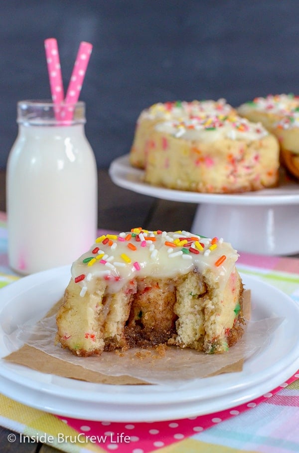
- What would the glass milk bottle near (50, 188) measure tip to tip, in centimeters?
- 12.2 cm
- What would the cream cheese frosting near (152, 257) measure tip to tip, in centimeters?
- 9.4 cm
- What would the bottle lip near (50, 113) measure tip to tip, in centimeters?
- 4.9 cm
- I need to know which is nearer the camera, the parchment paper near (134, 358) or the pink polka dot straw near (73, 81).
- the parchment paper
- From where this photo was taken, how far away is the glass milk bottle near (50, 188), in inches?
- 25.9 in
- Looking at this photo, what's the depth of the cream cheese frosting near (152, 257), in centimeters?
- 51.5 cm
